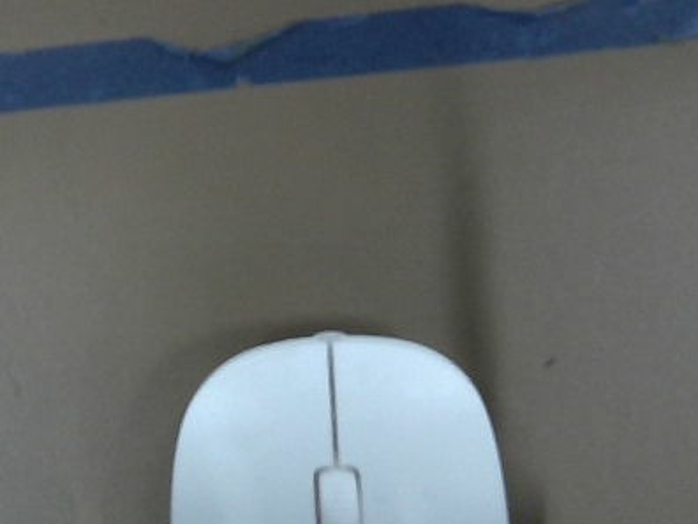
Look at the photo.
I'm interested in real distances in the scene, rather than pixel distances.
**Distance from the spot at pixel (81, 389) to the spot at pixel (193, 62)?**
~0.063 m

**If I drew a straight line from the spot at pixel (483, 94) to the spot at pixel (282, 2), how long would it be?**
~0.038 m

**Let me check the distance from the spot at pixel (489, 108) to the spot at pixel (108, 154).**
~0.067 m

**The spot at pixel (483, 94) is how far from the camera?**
~0.146 m

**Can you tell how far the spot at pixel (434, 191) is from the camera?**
~0.148 m

